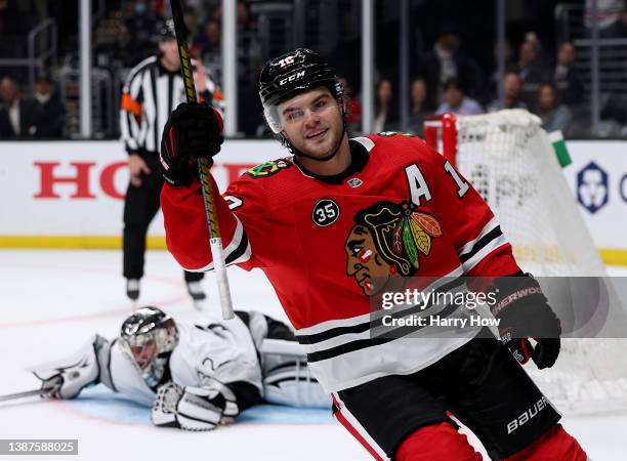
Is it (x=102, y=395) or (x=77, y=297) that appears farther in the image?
(x=77, y=297)

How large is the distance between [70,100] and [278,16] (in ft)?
5.32

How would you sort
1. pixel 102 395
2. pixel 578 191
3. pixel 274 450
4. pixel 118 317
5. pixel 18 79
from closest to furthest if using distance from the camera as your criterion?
pixel 274 450 < pixel 102 395 < pixel 118 317 < pixel 578 191 < pixel 18 79

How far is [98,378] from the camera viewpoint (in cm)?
623

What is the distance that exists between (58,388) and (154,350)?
602 mm

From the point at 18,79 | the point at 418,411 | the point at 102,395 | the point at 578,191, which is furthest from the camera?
the point at 18,79

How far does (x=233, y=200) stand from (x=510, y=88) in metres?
10.0

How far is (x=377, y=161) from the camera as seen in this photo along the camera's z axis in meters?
3.49

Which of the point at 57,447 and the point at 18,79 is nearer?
the point at 57,447

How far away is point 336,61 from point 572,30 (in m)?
1.70

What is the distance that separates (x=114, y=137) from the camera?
12949 mm

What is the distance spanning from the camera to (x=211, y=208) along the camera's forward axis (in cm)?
321

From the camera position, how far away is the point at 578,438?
217 inches

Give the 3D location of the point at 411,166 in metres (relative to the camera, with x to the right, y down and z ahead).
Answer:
(0.17, -0.11, 3.47)

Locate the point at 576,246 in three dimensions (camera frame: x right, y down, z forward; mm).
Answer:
(825, 50, 6233)

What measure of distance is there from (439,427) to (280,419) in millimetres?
2818

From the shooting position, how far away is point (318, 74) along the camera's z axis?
136 inches

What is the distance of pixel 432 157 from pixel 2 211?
9.74 m

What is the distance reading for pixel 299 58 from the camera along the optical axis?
11.3 feet

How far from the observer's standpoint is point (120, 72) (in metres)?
14.5

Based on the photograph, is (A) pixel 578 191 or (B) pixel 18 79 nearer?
(A) pixel 578 191

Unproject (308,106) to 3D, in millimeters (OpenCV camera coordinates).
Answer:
(-8, -215, 3429)

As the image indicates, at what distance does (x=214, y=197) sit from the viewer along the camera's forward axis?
3.20 m
